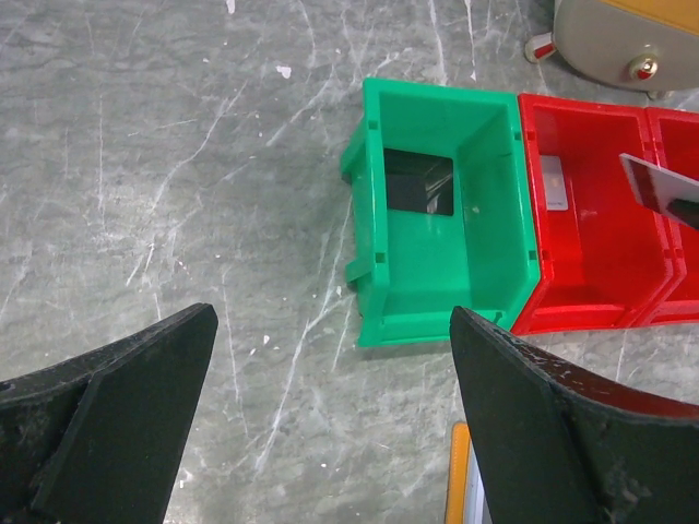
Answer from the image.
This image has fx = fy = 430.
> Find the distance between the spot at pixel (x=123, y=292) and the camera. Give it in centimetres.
I'd estimate 30.1 cm.
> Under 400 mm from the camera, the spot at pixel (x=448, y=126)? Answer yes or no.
Yes.
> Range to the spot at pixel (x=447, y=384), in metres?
Roughly 0.348 m.
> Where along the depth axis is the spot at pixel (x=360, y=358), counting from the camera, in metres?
Somewhere near 0.335 m.
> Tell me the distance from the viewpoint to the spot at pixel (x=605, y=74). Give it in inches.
The depth is 16.1 in.
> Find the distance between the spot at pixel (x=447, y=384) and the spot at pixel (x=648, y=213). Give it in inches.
Roughly 8.2 in in a straight line.
